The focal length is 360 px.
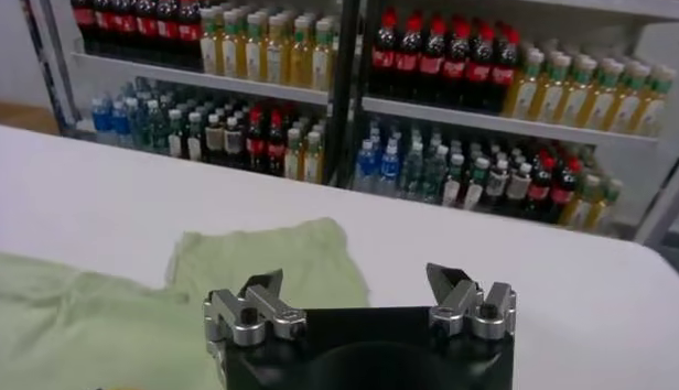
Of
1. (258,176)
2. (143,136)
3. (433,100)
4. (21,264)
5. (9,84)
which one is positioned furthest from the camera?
(9,84)

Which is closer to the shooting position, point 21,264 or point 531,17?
point 21,264

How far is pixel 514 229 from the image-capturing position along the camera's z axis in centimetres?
43.6

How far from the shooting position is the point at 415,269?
0.36 metres

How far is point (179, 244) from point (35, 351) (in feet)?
0.44

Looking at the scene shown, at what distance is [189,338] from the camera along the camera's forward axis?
10.91 inches

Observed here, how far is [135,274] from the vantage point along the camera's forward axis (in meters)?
0.32

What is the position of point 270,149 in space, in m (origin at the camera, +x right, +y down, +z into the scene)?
(-0.240, -0.160, 1.266)

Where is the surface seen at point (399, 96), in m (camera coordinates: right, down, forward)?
(0.189, -0.310, 1.132)

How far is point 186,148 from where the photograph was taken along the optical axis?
1336 mm

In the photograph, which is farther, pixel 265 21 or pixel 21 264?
pixel 265 21

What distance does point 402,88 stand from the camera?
3.703ft

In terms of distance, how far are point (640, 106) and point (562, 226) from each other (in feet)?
1.36

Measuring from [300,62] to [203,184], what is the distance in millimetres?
806

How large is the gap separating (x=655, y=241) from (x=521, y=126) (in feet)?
1.60

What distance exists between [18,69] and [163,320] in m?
2.46

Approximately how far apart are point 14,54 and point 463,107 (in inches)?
91.21

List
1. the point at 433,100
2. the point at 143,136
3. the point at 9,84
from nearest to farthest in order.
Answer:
the point at 433,100
the point at 143,136
the point at 9,84

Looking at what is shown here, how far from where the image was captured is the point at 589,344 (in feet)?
1.00

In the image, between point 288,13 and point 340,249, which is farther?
point 288,13

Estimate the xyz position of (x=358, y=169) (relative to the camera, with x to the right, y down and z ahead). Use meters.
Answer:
(0.066, -0.089, 1.233)

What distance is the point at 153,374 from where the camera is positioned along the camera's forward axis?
0.25m

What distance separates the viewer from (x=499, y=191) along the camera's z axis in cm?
117.6
